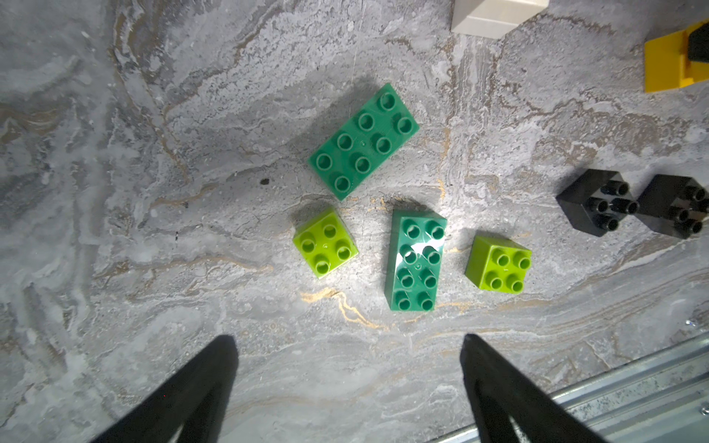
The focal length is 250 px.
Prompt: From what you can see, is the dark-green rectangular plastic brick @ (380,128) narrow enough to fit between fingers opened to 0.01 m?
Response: No

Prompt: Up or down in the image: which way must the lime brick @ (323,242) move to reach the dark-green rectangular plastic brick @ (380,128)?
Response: Up

